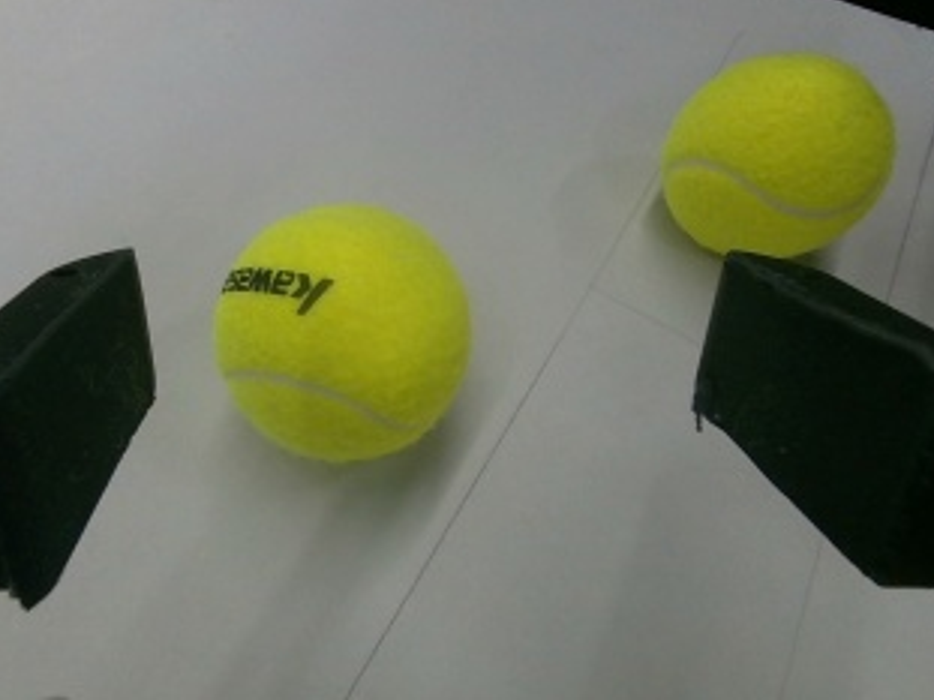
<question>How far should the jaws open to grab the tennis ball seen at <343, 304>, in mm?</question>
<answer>Looks like 59 mm.</answer>
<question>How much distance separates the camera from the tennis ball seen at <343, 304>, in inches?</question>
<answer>It's about 5.6 in away.</answer>
